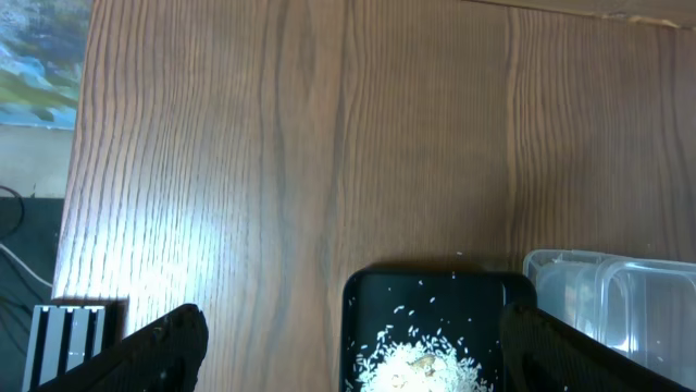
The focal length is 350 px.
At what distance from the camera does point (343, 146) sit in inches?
14.81

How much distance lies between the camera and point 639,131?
0.419m

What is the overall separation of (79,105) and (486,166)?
430mm

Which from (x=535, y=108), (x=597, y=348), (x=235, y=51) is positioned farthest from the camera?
(x=535, y=108)

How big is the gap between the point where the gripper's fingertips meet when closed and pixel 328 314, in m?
0.273

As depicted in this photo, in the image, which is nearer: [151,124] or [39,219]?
[151,124]

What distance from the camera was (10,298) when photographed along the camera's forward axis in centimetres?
97.6

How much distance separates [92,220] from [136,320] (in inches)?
4.17

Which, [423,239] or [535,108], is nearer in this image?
[423,239]

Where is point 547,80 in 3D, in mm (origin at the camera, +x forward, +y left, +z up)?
(413, -232, 138)

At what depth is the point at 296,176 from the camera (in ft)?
1.204

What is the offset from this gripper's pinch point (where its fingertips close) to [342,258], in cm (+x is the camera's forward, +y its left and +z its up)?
(26.7, 0.8, -2.9)

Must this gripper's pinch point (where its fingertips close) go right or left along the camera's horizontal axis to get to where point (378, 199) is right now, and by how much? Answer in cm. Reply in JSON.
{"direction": "right", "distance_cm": 3.1}

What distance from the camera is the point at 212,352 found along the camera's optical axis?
0.338 metres

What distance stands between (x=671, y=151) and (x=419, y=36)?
0.335 meters

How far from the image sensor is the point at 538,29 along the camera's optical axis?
1.377ft

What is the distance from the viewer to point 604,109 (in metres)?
0.417

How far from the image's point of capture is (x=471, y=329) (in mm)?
365

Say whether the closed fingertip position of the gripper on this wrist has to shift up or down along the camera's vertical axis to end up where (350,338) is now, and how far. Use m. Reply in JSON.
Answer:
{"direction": "down", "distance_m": 0.106}

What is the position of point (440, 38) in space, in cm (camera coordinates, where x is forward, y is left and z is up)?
(40.4, -10.4, 18.2)

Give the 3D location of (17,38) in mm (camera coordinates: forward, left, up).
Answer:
(511, 485, 230)

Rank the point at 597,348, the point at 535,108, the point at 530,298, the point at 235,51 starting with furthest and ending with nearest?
the point at 535,108 > the point at 235,51 > the point at 530,298 > the point at 597,348

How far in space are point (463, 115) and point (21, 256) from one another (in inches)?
49.01

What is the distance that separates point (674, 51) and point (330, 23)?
430 mm

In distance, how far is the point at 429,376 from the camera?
354 mm

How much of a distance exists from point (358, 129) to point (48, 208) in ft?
3.584
